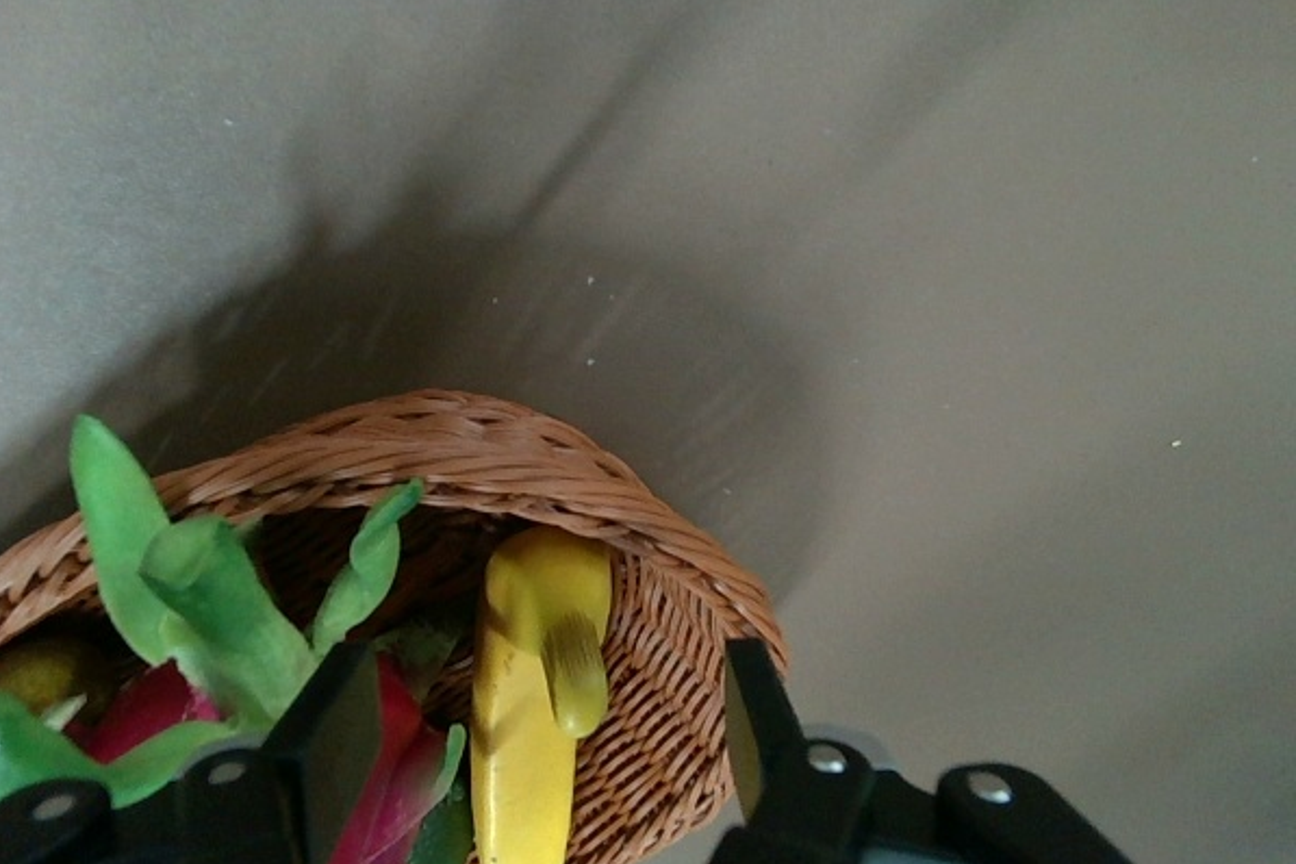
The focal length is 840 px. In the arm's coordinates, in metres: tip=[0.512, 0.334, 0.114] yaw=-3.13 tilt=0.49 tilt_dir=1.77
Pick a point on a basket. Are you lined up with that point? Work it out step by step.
Basket: pixel (502, 467)
Where the gripper would land: (537, 492)
Gap right in the image: about -0.008 m
Gap up in the image: about 0.007 m
Image right, in the arm's axes = (cos(yaw), sin(yaw)) = (cos(-3.13), sin(-3.13)) = (-1.000, -0.012)
Image up, in the arm's axes = (-sin(yaw), cos(yaw)) = (0.012, -1.000)
Move = gap right * image right + gap up * image up = -0.008 * (-1.000, -0.012) + 0.007 * (0.012, -1.000) = (0.008, -0.007) m
Target = tip + move = (0.512, 0.334) + (0.008, -0.007) = (0.520, 0.327) m
Distance to move = sqrt(0.008^2 + (-0.007)^2) = 0.011 m
Lined up (within 0.02 m)? 0.011 < 0.02, so yes
